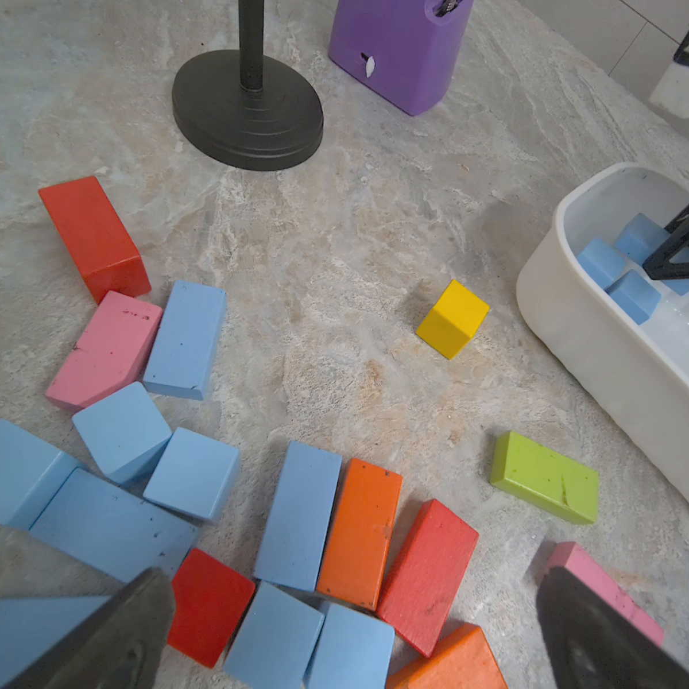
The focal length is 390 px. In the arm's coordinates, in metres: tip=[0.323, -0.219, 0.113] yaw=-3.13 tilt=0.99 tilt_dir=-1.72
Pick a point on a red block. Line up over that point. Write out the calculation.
Red block: pixel (93, 235)
Where the gripper would land: (313, 581)
Gap right in the image ≈ -0.120 m
Gap up in the image ≈ 0.144 m
Image right, in the arm's axes = (cos(yaw), sin(yaw)) = (cos(-3.13), sin(-3.13)) = (-1.000, -0.012)
Image up, in the arm's axes = (-sin(yaw), cos(yaw)) = (0.012, -1.000)
Move = gap right · image right + gap up · image up = -0.120 · (-1.000, -0.012) + 0.144 · (0.012, -1.000) = (0.122, -0.143) m
Target = tip + move = (0.323, -0.219) + (0.122, -0.143) = (0.445, -0.362) m
Distance to move = √(0.122² + (-0.143)²) = 0.188 m
Lined up to begin with (within 0.02 m)? 0.188 ≥ 0.02, so no
